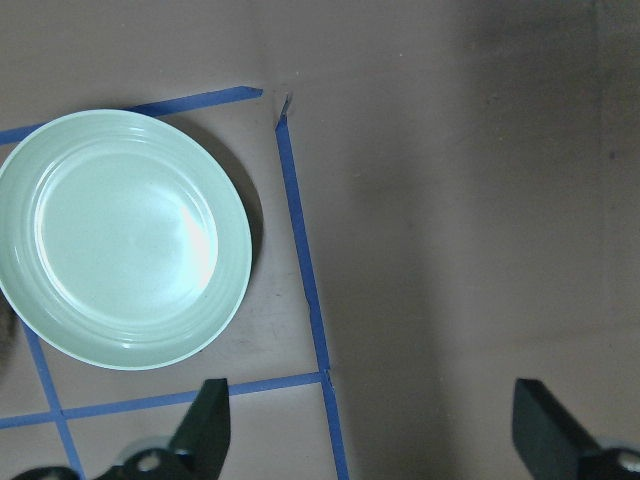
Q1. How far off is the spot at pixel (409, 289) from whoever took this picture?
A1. 37.4 centimetres.

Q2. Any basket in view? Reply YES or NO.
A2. NO.

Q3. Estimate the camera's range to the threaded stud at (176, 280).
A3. I don't see a threaded stud.

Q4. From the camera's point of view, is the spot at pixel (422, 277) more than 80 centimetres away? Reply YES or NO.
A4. NO.

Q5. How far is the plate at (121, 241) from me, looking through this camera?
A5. 36.4 centimetres.

